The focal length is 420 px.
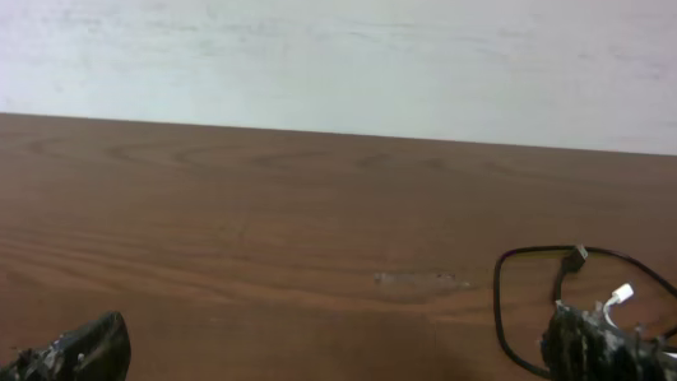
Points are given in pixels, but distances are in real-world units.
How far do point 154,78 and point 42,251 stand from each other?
32.4 centimetres

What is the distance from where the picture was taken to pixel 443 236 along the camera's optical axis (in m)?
0.413

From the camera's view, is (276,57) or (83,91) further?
(83,91)

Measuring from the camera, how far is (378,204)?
0.457 meters

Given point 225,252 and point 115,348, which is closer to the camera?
point 115,348

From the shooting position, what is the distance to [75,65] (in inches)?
23.62

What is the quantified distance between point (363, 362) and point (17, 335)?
246 millimetres

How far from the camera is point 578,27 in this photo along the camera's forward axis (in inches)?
20.83

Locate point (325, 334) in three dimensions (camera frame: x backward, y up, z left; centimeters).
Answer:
(-30.0, -10.6, 0.9)

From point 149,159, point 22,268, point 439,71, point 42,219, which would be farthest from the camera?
point 439,71

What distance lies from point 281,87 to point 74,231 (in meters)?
0.326

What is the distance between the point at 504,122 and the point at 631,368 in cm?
57.3

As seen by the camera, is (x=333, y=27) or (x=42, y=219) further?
(x=333, y=27)

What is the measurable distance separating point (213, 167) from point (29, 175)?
8.33 inches

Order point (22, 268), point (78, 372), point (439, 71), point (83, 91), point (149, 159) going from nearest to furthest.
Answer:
point (78, 372) → point (22, 268) → point (149, 159) → point (439, 71) → point (83, 91)

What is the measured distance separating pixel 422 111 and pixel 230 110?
282 millimetres

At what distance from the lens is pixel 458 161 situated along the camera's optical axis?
0.558 meters

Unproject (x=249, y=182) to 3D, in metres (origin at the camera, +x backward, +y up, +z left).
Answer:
(-0.485, 0.009, 0.105)

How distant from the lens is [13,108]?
64.2 cm

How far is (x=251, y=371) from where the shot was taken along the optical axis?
0.888 ft

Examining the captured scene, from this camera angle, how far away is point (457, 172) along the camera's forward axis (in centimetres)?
53.2

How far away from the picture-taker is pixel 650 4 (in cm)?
51.2

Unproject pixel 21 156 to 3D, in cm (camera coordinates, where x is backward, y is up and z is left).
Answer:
(-51.5, 4.4, 40.5)
